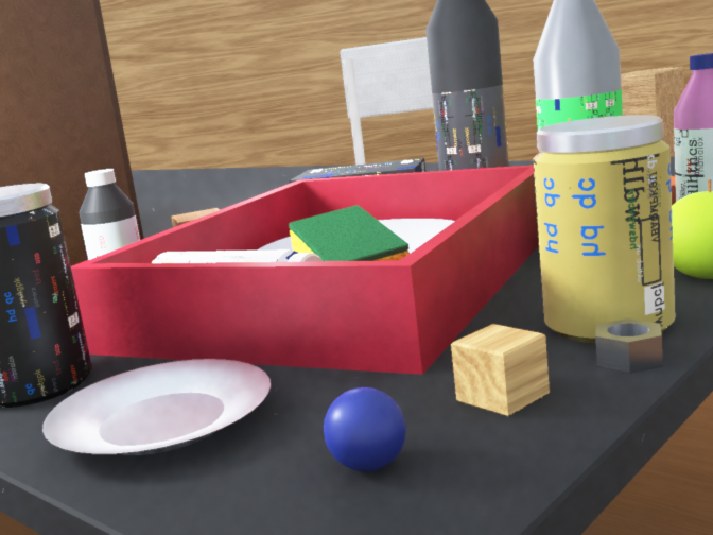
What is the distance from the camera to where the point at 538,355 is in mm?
482

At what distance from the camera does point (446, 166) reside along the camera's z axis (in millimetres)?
1034

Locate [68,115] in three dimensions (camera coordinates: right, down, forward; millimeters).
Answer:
(-363, -192, 1016)

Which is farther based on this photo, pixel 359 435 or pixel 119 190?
pixel 119 190

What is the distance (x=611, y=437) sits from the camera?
43.3 cm

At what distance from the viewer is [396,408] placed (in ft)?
1.378

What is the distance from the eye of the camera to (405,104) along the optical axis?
2.357 metres

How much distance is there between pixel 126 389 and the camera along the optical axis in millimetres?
555

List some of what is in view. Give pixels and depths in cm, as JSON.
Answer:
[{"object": "jar", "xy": [605, 223], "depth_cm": 53.6}, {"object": "bottle", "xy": [708, 132], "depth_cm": 79.8}, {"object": "nut", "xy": [629, 348], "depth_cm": 50.6}, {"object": "ball", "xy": [364, 429], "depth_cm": 40.6}]

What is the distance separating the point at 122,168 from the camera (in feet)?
3.543

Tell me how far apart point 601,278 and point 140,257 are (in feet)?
1.292

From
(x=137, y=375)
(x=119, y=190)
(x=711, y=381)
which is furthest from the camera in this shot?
(x=119, y=190)

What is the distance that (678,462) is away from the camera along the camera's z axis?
1580 mm

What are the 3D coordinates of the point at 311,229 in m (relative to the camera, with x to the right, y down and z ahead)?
(-0.040, -0.033, 0.725)

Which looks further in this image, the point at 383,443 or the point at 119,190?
the point at 119,190

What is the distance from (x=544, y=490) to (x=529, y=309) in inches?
10.89

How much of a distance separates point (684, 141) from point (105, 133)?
2.277 ft

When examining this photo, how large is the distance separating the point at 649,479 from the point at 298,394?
1189 mm
